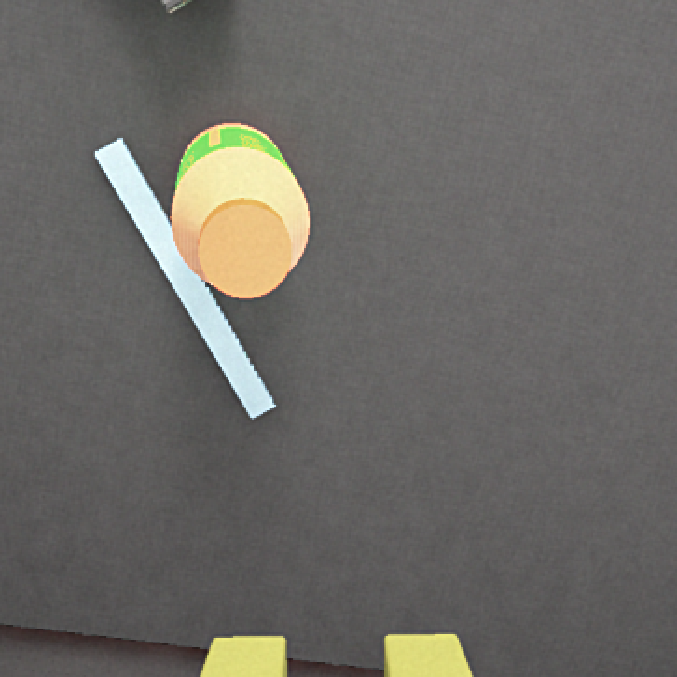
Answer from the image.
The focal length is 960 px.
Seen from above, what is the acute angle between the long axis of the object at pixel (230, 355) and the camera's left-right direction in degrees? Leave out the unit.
63
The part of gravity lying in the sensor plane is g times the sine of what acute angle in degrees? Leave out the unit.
19
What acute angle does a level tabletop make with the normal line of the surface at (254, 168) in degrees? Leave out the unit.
21
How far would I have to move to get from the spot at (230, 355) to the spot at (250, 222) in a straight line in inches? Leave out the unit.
7.0
